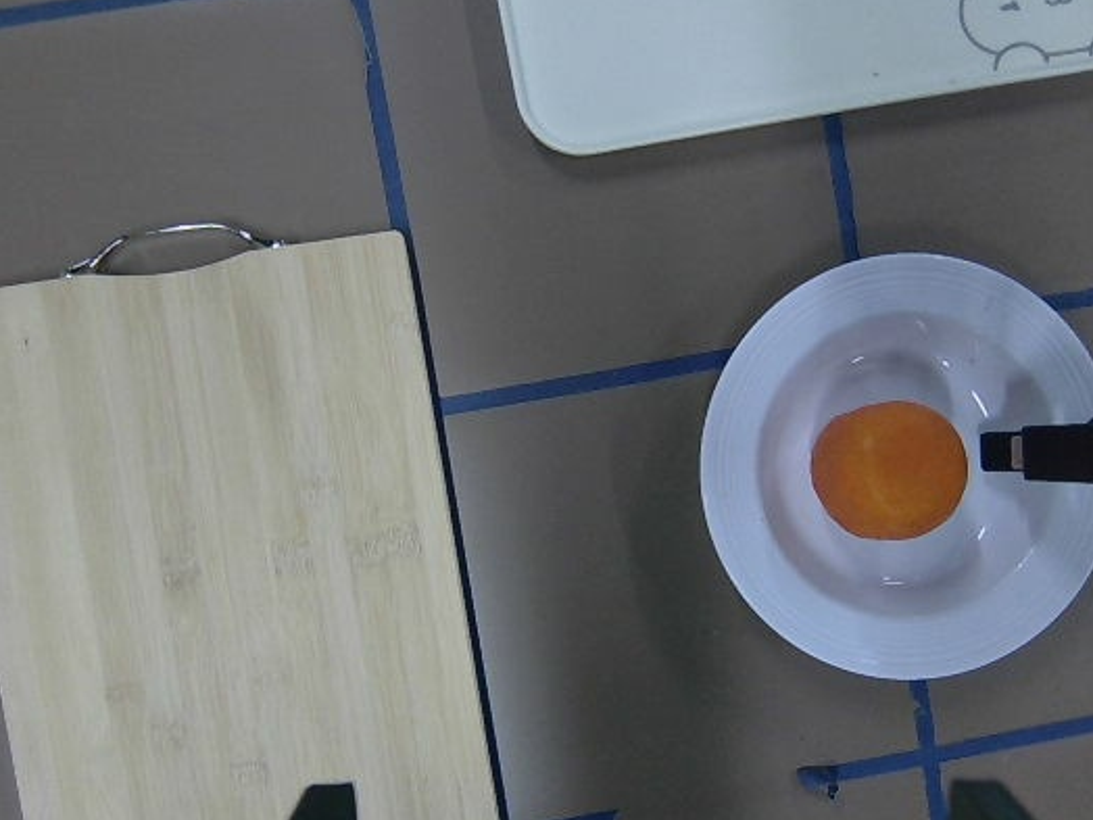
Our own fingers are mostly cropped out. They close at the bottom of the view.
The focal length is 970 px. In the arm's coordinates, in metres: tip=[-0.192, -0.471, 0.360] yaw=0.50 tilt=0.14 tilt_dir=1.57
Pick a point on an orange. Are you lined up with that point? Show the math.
Orange: pixel (889, 470)
Going straight down, the gripper lands at: (552, 575)
Error right in the picture ≈ 0.160 m
Error up in the picture ≈ 0.054 m
Picture right, in the arm's axes = (cos(yaw), sin(yaw)) = (cos(0.50), sin(0.50)) = (0.878, 0.479)
Picture up, in the arm's axes = (-sin(yaw), cos(yaw)) = (-0.479, 0.878)
Move = error right × picture right + error up × picture up = 0.160 × (0.878, 0.479) + 0.054 × (-0.479, 0.878) = (0.115, 0.124) m
New position = tip + move = (-0.192, -0.471) + (0.115, 0.124) = (-0.077, -0.347) m
Length of the move = √(0.115² + 0.124²) = 0.169 m
Lined up (within 0.02 m)? 0.169 ≥ 0.02, so no
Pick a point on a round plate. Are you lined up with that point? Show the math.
Round plate: pixel (772, 560)
Going straight down, the gripper lands at: (552, 575)
Error right in the picture ≈ 0.115 m
Error up in the picture ≈ 0.008 m
Picture right, in the arm's axes = (cos(yaw), sin(yaw)) = (cos(0.50), sin(0.50)) = (0.878, 0.479)
Picture up, in the arm's axes = (-sin(yaw), cos(yaw)) = (-0.479, 0.878)
Move = error right × picture right + error up × picture up = 0.115 × (0.878, 0.479) + 0.008 × (-0.479, 0.878) = (0.097, 0.062) m
New position = tip + move = (-0.192, -0.471) + (0.097, 0.062) = (-0.095, -0.409) m
Length of the move = √(0.097² + 0.062²) = 0.115 m
Lined up (within 0.02 m)? 0.115 ≥ 0.02, so no
